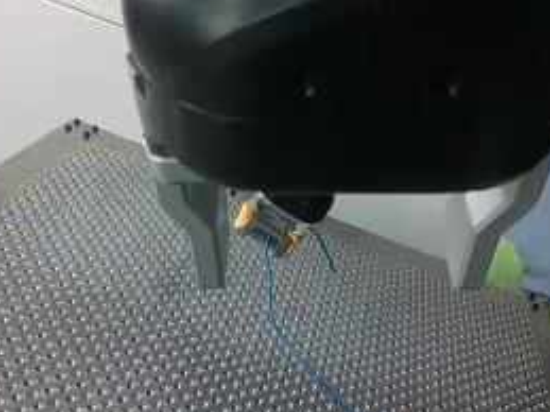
Work out how far the surface at (45, 109) is from the camera's viewpoint. Report lengths in feet. Round it.
Maybe 5 ft.
Work out how far the surface at (18, 122) is from the camera's viewpoint. Report lengths in feet. Round it.
Maybe 6 ft.
Work out how far the surface at (64, 47) is from the camera's viewpoint. Report lengths in feet. Round it.
Maybe 5 ft.
Work out how far the surface at (224, 330) is from the camera's viewpoint. Report lengths in feet. Round it.
Maybe 2 ft.
Work out how far the surface at (88, 368) is from the camera's viewpoint. Report lengths in feet. Round it.
Maybe 2 ft.
